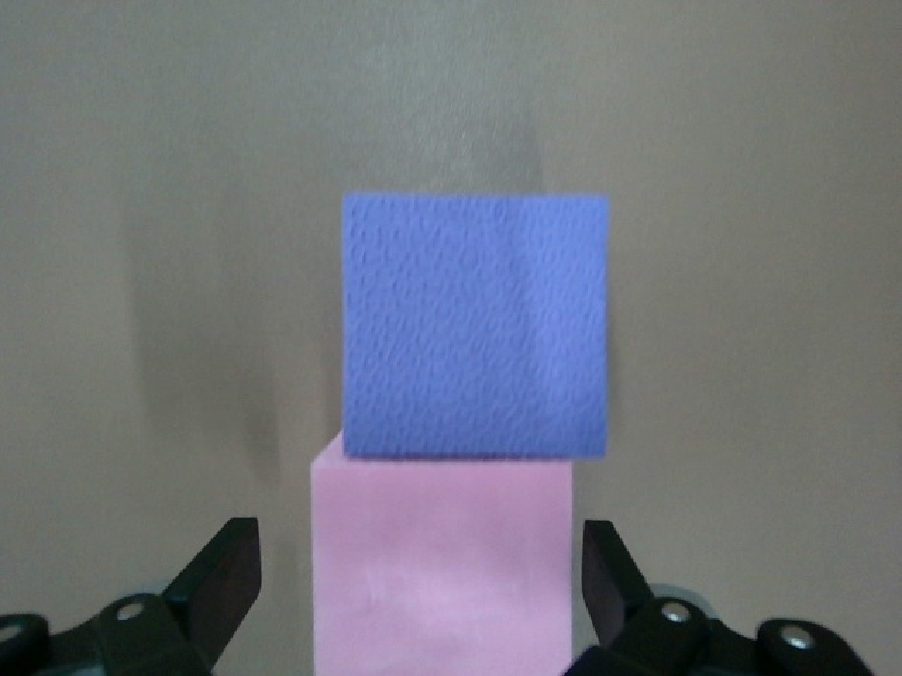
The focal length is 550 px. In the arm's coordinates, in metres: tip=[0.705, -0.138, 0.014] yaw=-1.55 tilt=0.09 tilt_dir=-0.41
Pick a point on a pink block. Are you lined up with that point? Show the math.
Pink block: at (443, 555)
Spot straight below the gripper: (421, 550)
Offset right in the picture ~ 0.006 m
Offset up in the picture ~ 0.015 m
Picture right, in the arm's axes = (cos(yaw), sin(yaw)) = (cos(-1.55), sin(-1.55)) = (0.021, -1.000)
Picture up, in the arm's axes = (-sin(yaw), cos(yaw)) = (1.000, 0.021)
Move = offset right * picture right + offset up * picture up = 0.006 * (0.021, -1.000) + 0.015 * (1.000, 0.021) = (0.015, -0.006) m
New position = tip + move = (0.705, -0.138) + (0.015, -0.006) = (0.720, -0.144) m
Length of the move = sqrt(0.015**2 + (-0.006)**2) = 0.016 m
Lined up (within 0.02 m)? 0.016 < 0.02, so yes
